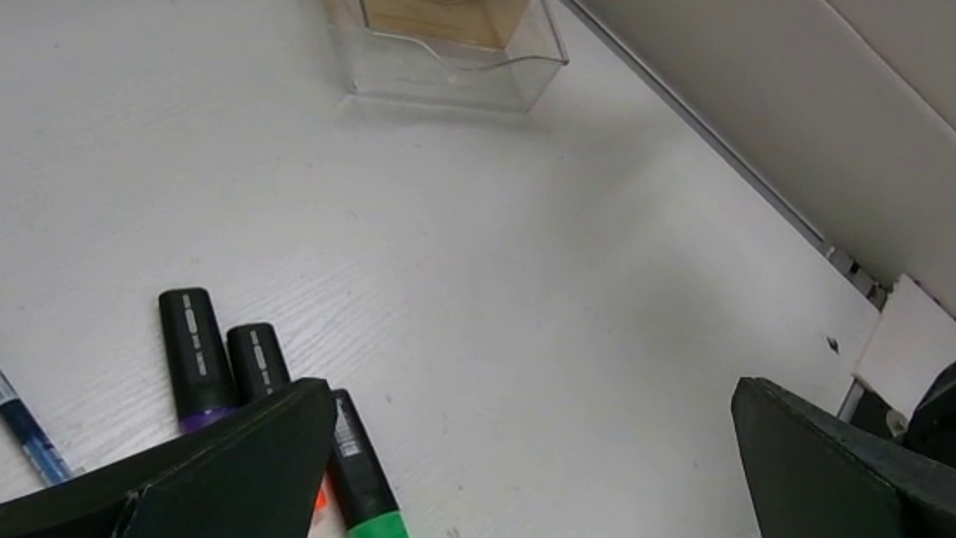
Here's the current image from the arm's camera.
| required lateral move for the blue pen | Left. |
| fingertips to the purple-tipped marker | 24.1 cm. |
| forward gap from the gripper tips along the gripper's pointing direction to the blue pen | 5.6 cm. |
